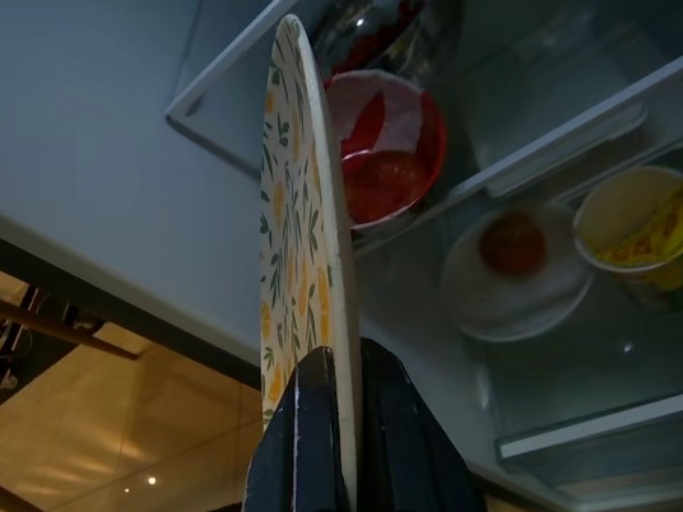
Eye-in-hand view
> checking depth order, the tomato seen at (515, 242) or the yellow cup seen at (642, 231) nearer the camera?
yellow cup
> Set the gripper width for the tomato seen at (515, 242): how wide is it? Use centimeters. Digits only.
6.2
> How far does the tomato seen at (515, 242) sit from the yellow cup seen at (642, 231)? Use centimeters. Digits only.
13.5
